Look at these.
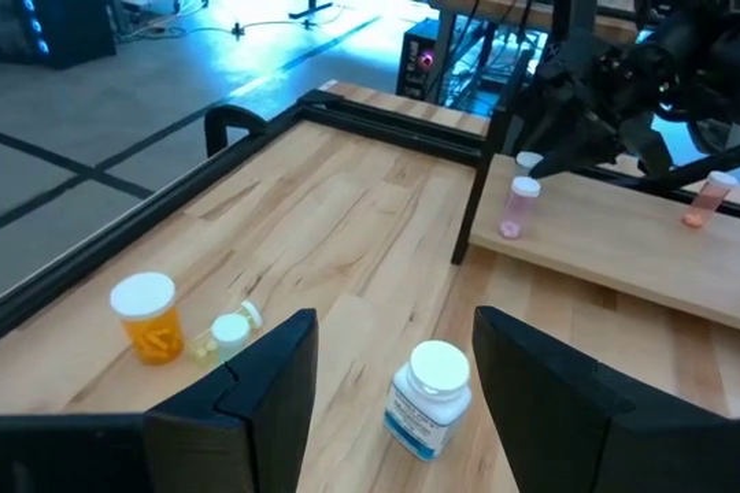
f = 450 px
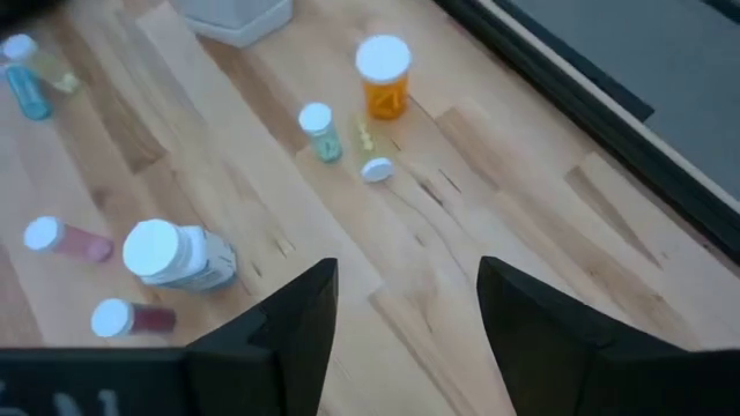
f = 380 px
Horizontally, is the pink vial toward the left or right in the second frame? left
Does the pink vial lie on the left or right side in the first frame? right
